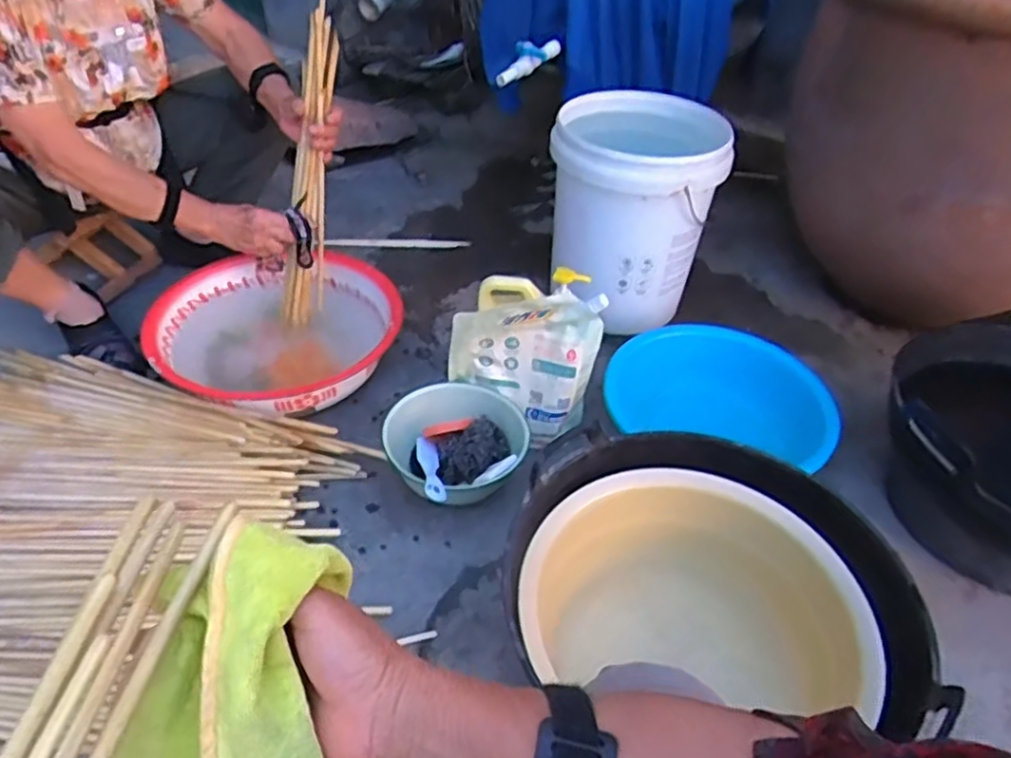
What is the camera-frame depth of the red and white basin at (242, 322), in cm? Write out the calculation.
Opposite edges: (139, 338), (403, 325)
Physical size parallel to the image plane: about 44.0 cm
Size in pixels = sqrt((403 - 139)^2 + (338 - 325)^2) = 264 px
Focal length: about 690 px
Depth = focal length * physical size / size in pixels = 690 * 44.0 / 264 = 115.0 cm
